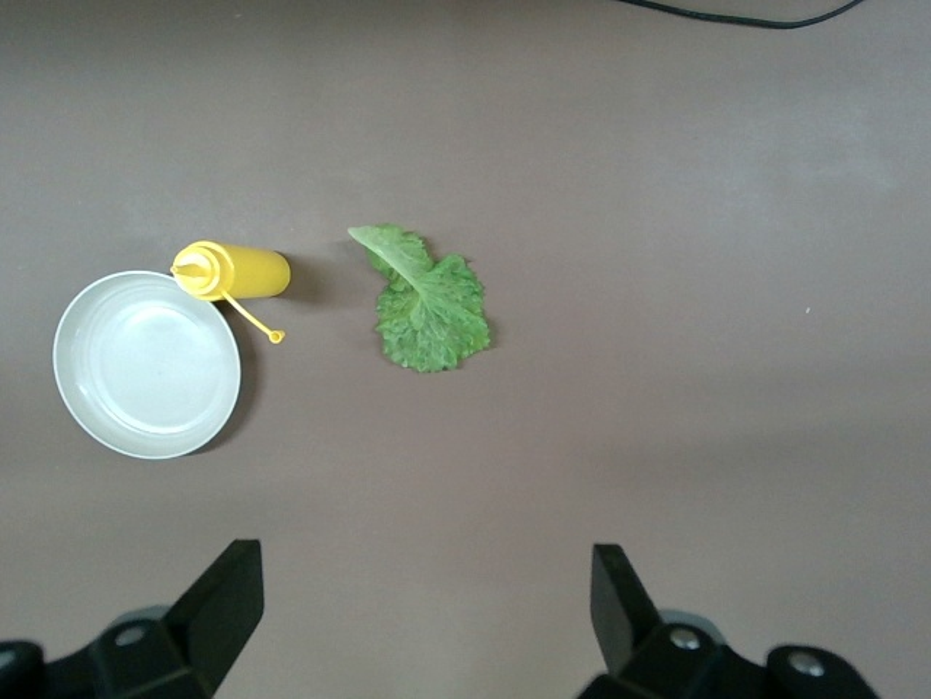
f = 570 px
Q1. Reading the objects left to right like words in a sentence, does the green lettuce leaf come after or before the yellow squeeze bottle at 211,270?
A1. after

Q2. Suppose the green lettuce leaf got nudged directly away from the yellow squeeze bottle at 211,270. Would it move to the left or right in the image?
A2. right

